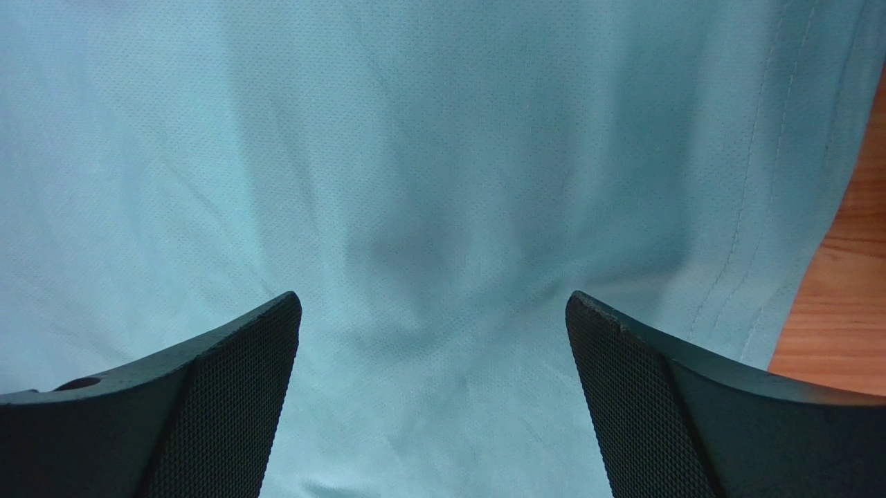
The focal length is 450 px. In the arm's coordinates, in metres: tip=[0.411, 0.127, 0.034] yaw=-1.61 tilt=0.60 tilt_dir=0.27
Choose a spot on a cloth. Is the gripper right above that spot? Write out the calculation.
Cloth: pixel (426, 161)
Where the gripper would land: (445, 279)
Gap right in the image ≈ -0.007 m
Gap up in the image ≈ 0.044 m
Image right, in the arm's axes = (cos(yaw), sin(yaw)) = (cos(-1.61), sin(-1.61)) = (-0.039, -0.999)
Image up, in the arm's axes = (-sin(yaw), cos(yaw)) = (0.999, -0.039)
Move = gap right × image right + gap up × image up = -0.007 × (-0.039, -0.999) + 0.044 × (0.999, -0.039) = (0.044, 0.005) m
Goal = tip + move = (0.411, 0.127) + (0.044, 0.005) = (0.455, 0.132) m
Length of the move = √(0.044² + 0.005²) = 0.044 m
Lined up (within 0.02 m)? 0.044 ≥ 0.02, so no
